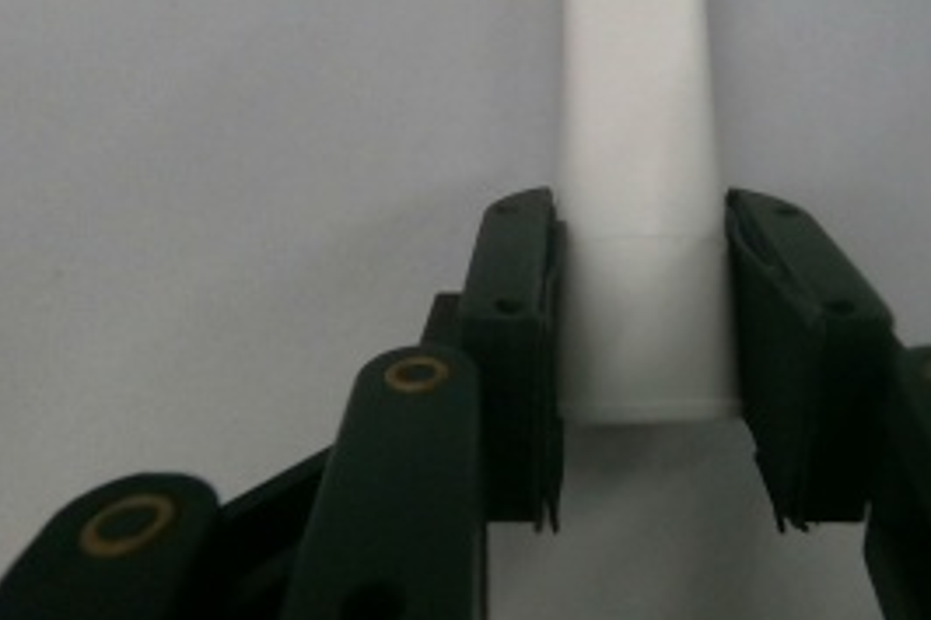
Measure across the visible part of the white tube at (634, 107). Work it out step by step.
Real span ≈ 1.7 cm
Edges: (563, 109), (710, 106)
Apparent span = √((710 − 563)² + (109 − 106)²) = 147 px
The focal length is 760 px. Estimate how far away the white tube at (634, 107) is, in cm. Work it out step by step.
Depth = focal length × real span ÷ apparent span = 760 × 1.7 ÷ 147 = 8.8 cm
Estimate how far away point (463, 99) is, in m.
0.119
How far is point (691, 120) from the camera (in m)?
0.085
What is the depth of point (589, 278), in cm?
8.1
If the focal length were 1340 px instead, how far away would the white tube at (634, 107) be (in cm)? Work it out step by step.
Depth = focal length × real span ÷ apparent span = 1340 × 1.7 ÷ 147 = 15.5 cm
